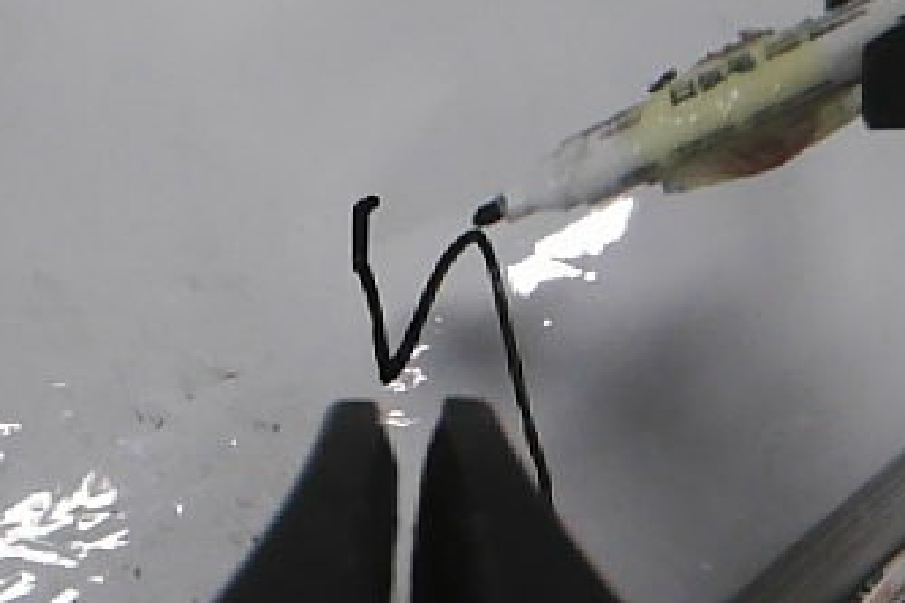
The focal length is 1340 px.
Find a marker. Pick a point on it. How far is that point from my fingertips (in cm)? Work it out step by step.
Where the fingertips would meet: pixel (410, 498), depth ≈ 11.6 cm
Marker: pixel (767, 96), depth ≈ 26.6 cm
Ahead = object depth - fingertip depth = 26.6 - 11.6 = 15.0 cm
Right of the fingertips ≈ 7.0 cm
Down from the fingertips ≈ -3.7 cm
Distance = √(ahead² + right² + down²) = √(15.0² + 7.0² + (-3.7)²) = 17.0 cm
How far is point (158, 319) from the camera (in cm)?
28.1
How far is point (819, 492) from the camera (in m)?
0.384
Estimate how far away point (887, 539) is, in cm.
38.6
